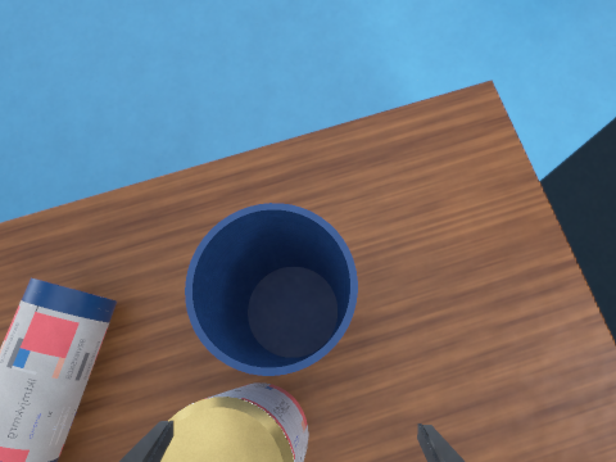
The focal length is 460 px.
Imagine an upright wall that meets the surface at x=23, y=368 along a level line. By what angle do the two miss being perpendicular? 8°
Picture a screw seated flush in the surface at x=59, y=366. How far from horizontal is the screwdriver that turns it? 44°
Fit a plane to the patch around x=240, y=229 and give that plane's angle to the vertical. 1°
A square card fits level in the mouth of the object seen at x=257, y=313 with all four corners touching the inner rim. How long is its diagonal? 0.072m
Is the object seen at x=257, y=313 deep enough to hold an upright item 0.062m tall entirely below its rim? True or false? true
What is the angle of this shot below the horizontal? 74°
